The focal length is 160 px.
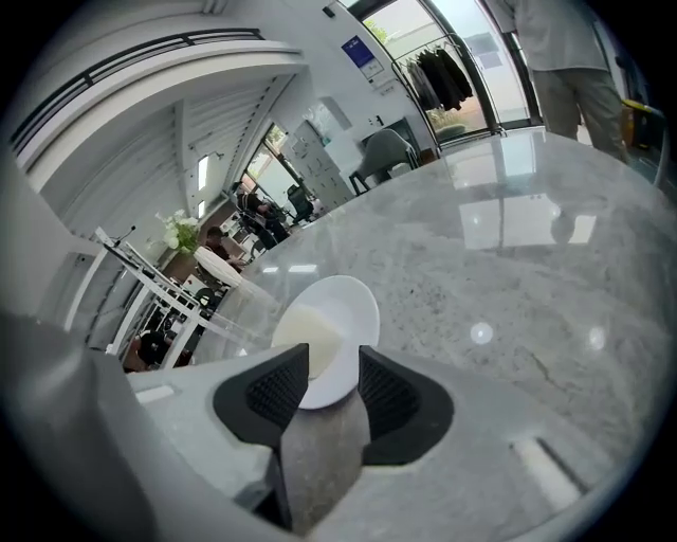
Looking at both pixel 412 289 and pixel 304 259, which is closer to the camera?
pixel 412 289

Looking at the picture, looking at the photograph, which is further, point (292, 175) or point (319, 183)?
point (292, 175)

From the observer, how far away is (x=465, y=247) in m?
0.133

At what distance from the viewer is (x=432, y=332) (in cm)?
11.0

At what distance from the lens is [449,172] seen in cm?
22.7

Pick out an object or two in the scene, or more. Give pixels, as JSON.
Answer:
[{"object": "food", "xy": [306, 330]}]

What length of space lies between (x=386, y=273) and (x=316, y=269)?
14.0 cm

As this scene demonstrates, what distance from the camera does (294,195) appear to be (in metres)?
3.637

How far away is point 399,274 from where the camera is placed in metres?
0.167

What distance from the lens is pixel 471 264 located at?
0.396ft

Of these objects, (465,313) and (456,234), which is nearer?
(465,313)

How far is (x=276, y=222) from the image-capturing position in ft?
7.740

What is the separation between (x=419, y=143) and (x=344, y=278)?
2.983 meters

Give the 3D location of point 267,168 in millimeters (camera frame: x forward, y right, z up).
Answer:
(3985, -1977, 2911)

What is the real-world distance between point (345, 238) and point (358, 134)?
111.26 inches

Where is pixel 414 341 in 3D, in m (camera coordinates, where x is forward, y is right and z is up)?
(0.115, 0.064, -0.058)

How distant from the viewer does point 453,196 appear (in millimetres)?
186

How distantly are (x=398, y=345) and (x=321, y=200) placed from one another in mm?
3535
